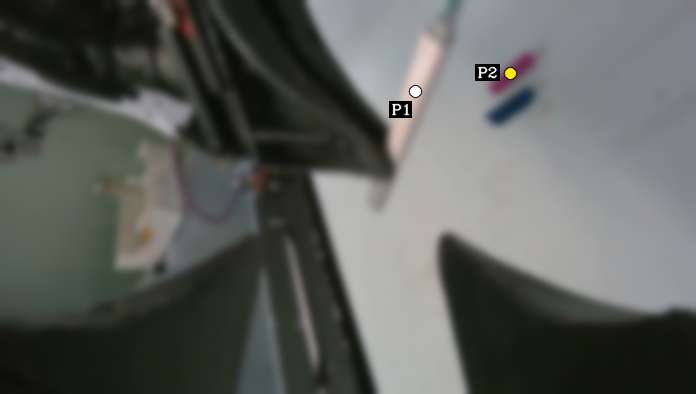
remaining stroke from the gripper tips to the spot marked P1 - 0.05 meters.
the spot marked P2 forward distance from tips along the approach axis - 0.20 meters.
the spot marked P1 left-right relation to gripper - Right.
